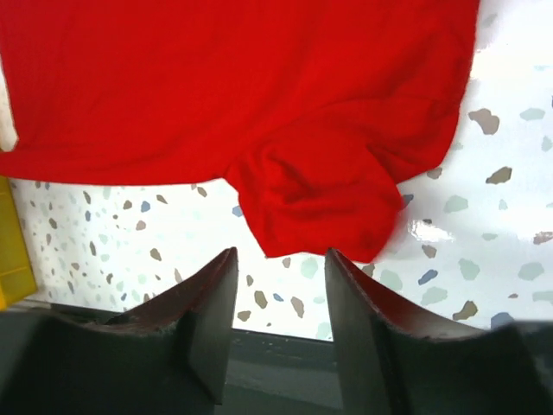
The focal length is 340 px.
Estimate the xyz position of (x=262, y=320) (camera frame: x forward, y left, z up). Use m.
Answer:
(0.334, 0.021, -0.106)

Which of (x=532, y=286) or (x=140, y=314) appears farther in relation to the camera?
(x=532, y=286)

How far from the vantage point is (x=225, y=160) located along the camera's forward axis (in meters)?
0.314

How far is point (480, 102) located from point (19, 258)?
66.2 cm

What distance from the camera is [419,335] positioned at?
0.194ft

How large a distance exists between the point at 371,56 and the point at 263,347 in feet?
0.905

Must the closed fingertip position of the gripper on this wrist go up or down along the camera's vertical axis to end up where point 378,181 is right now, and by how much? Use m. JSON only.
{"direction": "up", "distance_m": 0.040}

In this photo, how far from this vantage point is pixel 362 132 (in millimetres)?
246

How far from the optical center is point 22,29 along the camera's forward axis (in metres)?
0.436

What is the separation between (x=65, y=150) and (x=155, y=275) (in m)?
0.205

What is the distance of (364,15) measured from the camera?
0.228 m

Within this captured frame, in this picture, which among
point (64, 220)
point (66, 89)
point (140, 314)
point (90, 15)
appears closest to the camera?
point (140, 314)

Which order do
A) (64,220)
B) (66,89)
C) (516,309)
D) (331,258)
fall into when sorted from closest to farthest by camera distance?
1. (331,258)
2. (516,309)
3. (66,89)
4. (64,220)

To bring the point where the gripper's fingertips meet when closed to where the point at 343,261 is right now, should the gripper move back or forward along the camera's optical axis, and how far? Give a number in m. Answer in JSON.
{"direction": "back", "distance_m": 0.026}

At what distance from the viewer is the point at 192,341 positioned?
0.256 feet

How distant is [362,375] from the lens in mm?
82

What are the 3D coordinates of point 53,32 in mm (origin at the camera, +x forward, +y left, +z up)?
(405, 278, 218)

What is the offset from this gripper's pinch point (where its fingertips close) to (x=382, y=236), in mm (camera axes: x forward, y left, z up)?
(99, -74, 1)

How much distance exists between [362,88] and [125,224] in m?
0.320

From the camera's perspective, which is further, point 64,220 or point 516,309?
point 64,220

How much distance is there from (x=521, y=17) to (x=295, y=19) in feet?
0.474

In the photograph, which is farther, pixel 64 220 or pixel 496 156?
pixel 64 220

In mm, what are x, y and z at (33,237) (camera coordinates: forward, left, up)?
(544, 405, -40)

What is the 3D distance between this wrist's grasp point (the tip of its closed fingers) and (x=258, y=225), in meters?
0.147

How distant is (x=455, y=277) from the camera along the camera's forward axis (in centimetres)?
23.7

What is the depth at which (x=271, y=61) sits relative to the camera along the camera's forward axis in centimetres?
27.1

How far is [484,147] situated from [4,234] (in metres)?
0.654
